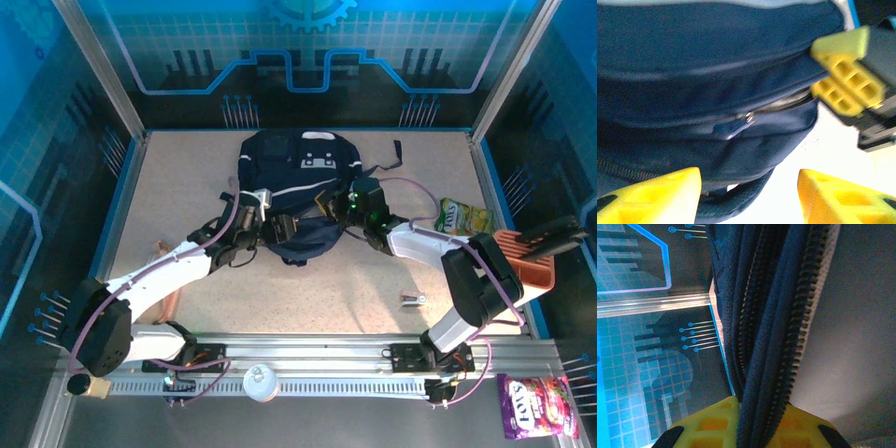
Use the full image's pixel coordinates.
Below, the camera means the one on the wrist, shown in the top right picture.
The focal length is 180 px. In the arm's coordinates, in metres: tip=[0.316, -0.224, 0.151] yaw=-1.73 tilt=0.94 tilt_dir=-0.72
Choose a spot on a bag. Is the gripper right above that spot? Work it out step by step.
Bag: pixel (713, 79)
Going straight down, the gripper lands at: (708, 174)
Gap right in the image: about -0.011 m, ignoring height (the point only appears right of the landing spot because of the viewpoint)
Gap up in the image: about 0.063 m
Image right, in the arm's axes = (cos(yaw), sin(yaw)) = (cos(-1.73), sin(-1.73)) = (-0.159, -0.987)
Image up, in the arm's axes = (-sin(yaw), cos(yaw)) = (0.987, -0.159)
Move = gap right * image right + gap up * image up = -0.011 * (-0.159, -0.987) + 0.063 * (0.987, -0.159) = (0.064, 0.001) m
New position = tip + move = (0.316, -0.224) + (0.064, 0.001) = (0.380, -0.223) m
Length of the move = sqrt(0.064^2 + 0.001^2) = 0.064 m
Lined up (within 0.02 m)? 0.064 >= 0.02, so no
